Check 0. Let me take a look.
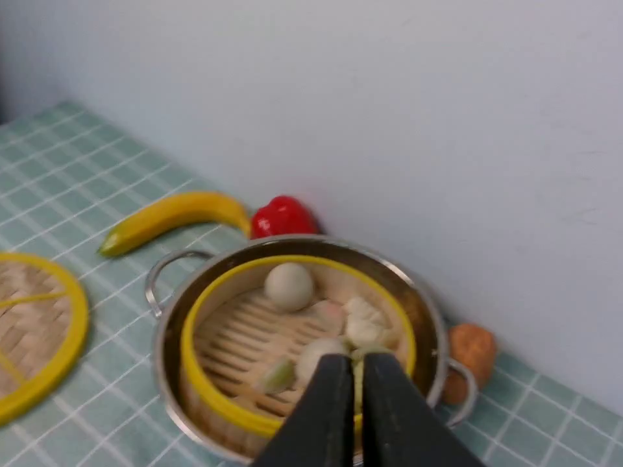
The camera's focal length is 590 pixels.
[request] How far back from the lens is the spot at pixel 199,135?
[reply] about 29.6 inches
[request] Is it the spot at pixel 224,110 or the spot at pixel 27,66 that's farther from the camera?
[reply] the spot at pixel 27,66
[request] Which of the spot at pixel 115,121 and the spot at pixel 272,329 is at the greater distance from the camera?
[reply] the spot at pixel 115,121
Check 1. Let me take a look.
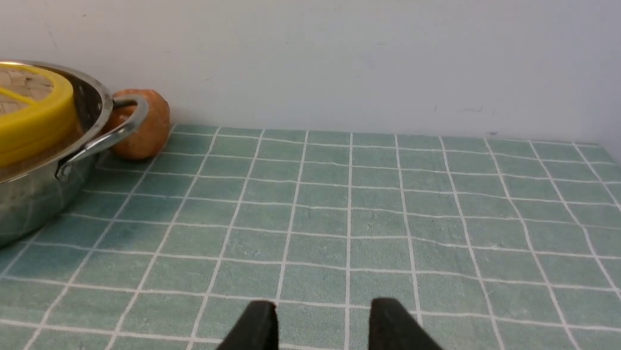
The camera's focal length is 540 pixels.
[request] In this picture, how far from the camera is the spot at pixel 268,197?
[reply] about 18.2 inches
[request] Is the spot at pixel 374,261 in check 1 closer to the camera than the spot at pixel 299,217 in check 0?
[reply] yes
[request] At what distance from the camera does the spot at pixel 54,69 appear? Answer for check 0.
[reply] about 35.2 inches
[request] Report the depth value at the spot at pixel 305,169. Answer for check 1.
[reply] about 20.0 inches
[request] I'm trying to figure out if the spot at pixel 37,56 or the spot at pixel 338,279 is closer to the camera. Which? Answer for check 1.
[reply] the spot at pixel 338,279
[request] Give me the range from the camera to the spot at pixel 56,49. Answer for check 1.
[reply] about 21.8 inches
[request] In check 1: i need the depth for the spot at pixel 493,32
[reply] about 19.8 inches
